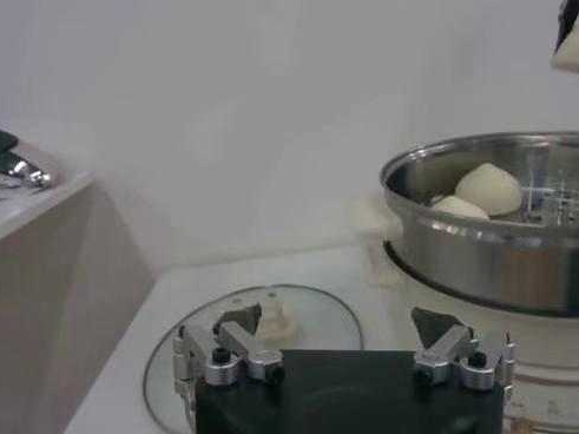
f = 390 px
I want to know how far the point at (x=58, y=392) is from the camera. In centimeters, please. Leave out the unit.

93.9

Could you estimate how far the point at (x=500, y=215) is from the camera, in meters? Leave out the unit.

0.428

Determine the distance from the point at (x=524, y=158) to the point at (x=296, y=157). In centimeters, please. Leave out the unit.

36.1

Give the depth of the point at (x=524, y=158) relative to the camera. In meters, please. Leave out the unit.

0.460

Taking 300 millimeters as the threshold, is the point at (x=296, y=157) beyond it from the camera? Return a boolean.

true

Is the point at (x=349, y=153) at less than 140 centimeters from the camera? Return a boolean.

true

